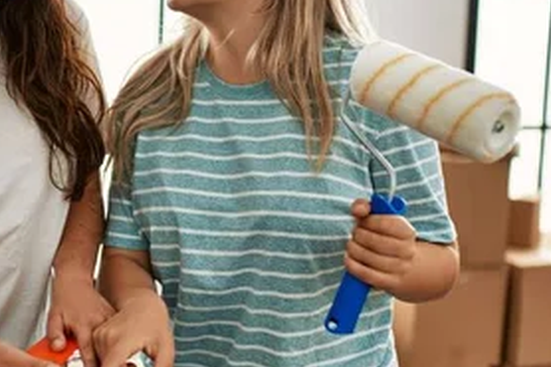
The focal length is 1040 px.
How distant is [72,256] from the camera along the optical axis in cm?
122

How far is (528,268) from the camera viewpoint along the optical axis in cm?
292

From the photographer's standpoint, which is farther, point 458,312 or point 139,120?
point 458,312

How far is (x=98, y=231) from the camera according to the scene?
125cm

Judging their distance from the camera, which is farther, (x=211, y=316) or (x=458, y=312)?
(x=458, y=312)

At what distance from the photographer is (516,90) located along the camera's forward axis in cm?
355

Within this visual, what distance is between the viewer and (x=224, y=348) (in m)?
1.19

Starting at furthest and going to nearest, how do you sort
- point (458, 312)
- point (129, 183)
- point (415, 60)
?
point (458, 312)
point (129, 183)
point (415, 60)

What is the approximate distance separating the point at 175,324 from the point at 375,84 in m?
0.38

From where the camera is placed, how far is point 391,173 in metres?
1.11

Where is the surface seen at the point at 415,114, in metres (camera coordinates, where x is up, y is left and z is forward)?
(0.07, -0.13, 1.01)

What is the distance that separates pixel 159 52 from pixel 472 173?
1.66m

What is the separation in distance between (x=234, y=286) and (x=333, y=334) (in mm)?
120

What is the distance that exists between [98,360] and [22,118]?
0.95 ft

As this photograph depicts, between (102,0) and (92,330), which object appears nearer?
(92,330)

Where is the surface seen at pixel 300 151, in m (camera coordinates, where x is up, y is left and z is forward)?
(0.04, -0.03, 1.16)

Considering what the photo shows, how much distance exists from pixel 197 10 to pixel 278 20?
0.31 ft

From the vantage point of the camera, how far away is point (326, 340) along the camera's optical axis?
46.5 inches

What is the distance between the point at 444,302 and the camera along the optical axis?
113 inches

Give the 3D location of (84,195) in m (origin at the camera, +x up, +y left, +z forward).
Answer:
(-0.01, 0.23, 1.25)

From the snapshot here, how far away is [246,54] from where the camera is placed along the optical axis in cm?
121

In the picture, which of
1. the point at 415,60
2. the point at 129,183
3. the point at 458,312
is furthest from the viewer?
the point at 458,312

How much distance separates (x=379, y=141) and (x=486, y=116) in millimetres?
192
